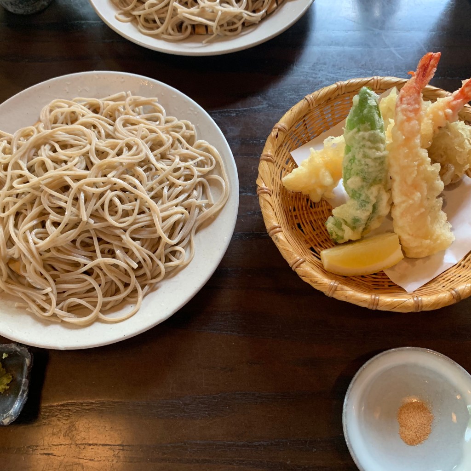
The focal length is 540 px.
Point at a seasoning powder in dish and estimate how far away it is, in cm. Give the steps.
Pixel: (414, 422)
Opposite edges: (414, 399), (414, 445)
Apparent span = 445 − 399 = 46 px
Real span ≈ 3.4 cm
Distance from the camera = focal length × real span ÷ apparent span = 540 × 3.4 ÷ 46 = 39.9 cm
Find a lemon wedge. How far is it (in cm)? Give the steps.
Pixel: (364, 255)
Opposite edges: (323, 263), (400, 248)
Apparent span = √((400 − 323)² + (263 − 248)²) = 78 px
Real span ≈ 5.9 cm
Distance from the camera = focal length × real span ÷ apparent span = 540 × 5.9 ÷ 78 = 40.8 cm
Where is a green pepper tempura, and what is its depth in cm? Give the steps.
Pixel: (362, 171)
Opposite edges: (355, 239), (370, 89)
Apparent span = √((370 − 355)² + (239 − 89)²) = 151 px
Real span ≈ 11.3 cm
Distance from the camera = focal length × real span ÷ apparent span = 540 × 11.3 ÷ 151 = 40.4 cm
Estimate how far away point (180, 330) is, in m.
0.443
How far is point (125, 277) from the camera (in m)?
0.445
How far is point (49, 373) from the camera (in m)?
0.431
